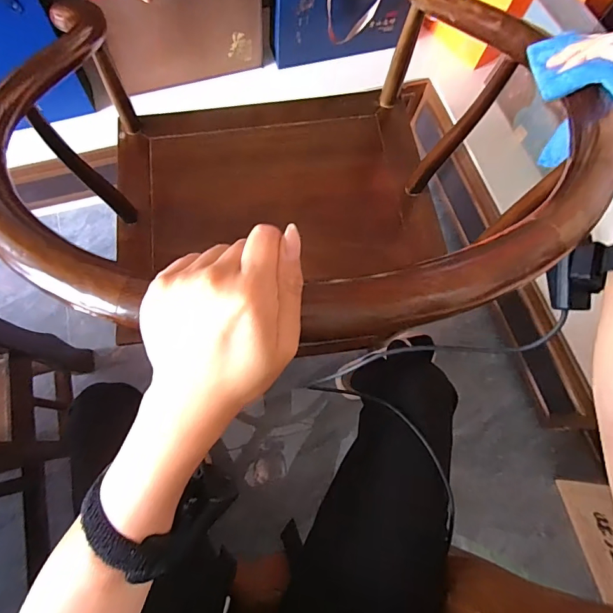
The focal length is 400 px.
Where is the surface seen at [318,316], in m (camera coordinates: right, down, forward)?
(0.005, 0.006, 0.258)

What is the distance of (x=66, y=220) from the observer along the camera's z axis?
3.606 feet

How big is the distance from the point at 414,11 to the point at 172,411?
2.194 feet

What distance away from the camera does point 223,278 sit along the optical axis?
0.19 metres

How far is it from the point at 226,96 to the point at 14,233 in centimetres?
95.9

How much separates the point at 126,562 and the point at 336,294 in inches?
8.00

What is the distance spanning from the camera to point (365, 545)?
1.655 ft

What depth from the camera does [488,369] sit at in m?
1.08

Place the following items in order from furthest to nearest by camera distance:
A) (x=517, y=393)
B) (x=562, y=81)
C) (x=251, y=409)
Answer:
(x=251, y=409) → (x=517, y=393) → (x=562, y=81)

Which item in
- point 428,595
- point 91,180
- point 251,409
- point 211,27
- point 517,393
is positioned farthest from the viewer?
point 251,409

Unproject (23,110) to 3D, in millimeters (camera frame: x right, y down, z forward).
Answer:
(-305, -210, 391)

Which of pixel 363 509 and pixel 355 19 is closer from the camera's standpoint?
pixel 363 509

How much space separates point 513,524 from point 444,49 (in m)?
1.20

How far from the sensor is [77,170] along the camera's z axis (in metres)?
0.52

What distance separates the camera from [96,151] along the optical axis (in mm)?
905

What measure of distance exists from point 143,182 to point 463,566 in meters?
0.74

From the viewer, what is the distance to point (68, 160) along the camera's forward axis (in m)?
0.50

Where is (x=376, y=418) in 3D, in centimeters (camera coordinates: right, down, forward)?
(9.3, 15.7, 59.2)

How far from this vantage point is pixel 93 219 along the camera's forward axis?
44.56 inches

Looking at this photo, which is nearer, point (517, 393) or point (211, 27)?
point (211, 27)

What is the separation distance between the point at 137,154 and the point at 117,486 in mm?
646

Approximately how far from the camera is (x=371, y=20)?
1026 millimetres

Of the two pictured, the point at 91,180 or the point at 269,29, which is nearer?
the point at 91,180
